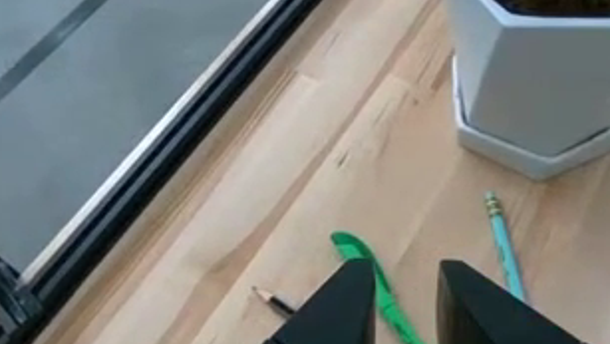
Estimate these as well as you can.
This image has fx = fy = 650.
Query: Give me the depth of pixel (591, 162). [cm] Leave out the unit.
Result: 42.9
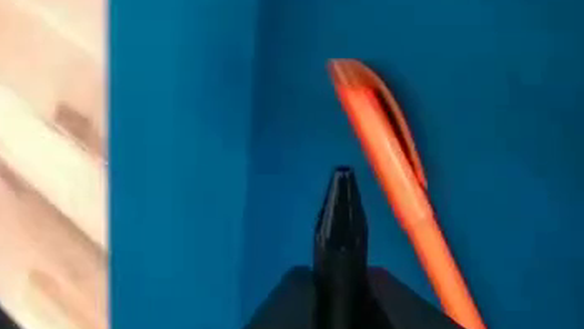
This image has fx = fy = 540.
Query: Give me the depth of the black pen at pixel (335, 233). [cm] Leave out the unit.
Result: 9.4
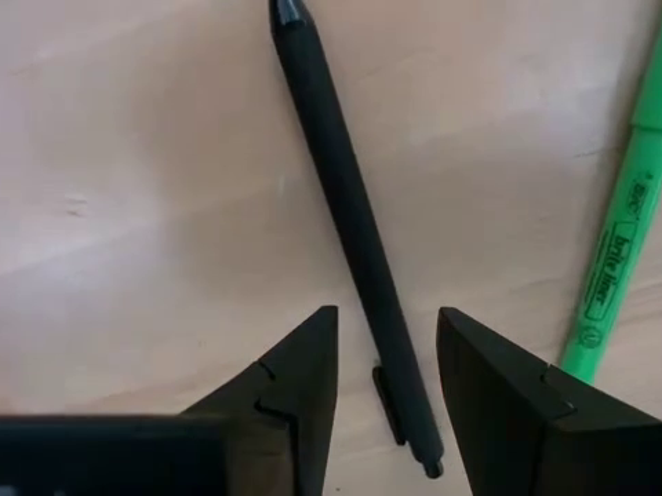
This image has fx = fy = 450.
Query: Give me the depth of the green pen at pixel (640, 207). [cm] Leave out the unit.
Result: 10.1
